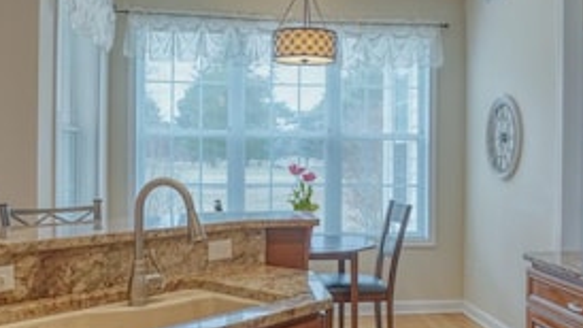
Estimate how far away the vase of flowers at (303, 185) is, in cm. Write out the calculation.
Edge pixels: (303, 164), (304, 214)
Physical size: about 34.8 cm
Apparent size = sqrt((304 - 303)^2 + (214 - 164)^2) = 50 px
Focal length: about 700 px
Distance = focal length * physical size / apparent size = 700 * 34.8 / 50 = 487.2 cm
